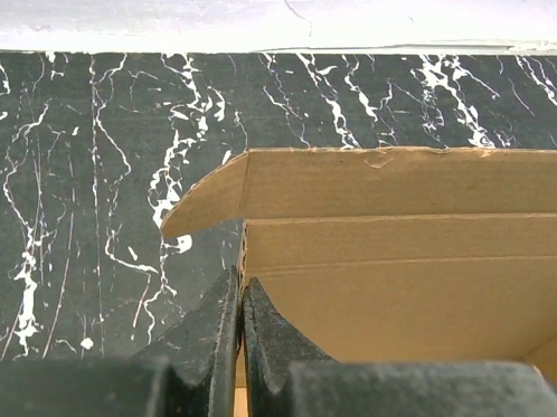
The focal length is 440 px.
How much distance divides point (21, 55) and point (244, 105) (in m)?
0.191

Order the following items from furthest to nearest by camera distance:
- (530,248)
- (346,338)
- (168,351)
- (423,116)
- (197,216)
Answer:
1. (423,116)
2. (346,338)
3. (530,248)
4. (197,216)
5. (168,351)

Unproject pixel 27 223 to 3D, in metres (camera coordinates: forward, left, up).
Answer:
(0.280, 0.168, -0.009)

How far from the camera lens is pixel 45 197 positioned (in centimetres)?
29.3

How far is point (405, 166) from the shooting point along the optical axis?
139 mm

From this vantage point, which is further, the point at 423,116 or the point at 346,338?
the point at 423,116

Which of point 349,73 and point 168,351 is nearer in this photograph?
point 168,351

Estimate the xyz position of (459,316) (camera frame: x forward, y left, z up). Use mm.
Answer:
(222, -90, -54)

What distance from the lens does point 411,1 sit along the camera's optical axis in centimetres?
46.6

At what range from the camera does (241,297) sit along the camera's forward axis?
0.424ft

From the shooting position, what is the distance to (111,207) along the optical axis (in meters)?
0.301

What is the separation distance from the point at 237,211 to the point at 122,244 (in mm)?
176

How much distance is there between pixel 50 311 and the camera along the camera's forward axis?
254mm

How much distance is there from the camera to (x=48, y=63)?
358 millimetres

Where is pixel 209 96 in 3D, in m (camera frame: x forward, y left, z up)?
(0.380, 0.060, 0.096)

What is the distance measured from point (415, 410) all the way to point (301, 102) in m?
0.387

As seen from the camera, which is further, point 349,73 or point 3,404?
point 349,73

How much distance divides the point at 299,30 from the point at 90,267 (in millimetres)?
308

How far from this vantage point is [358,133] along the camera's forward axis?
15.64 inches

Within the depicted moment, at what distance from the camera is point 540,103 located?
0.484 m

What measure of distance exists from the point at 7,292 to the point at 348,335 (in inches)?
8.05

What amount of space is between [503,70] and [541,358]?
0.350 meters

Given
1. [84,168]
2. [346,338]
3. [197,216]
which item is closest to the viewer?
[197,216]
